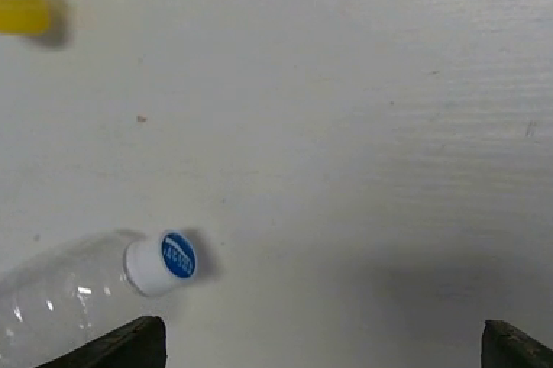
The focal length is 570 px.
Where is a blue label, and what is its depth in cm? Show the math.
Pixel: (180, 255)
Opposite edges: (168, 234), (189, 277)
Apparent size = √((189 - 168)² + (277 - 234)²) = 48 px
Real size ≈ 2.4 cm
Distance = focal length · real size / apparent size = 570 · 2.4 / 48 = 28.5 cm
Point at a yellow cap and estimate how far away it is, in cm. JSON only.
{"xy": [12, 7], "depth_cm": 27.0}
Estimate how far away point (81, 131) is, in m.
0.320
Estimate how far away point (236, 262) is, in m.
0.319
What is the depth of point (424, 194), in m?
0.271
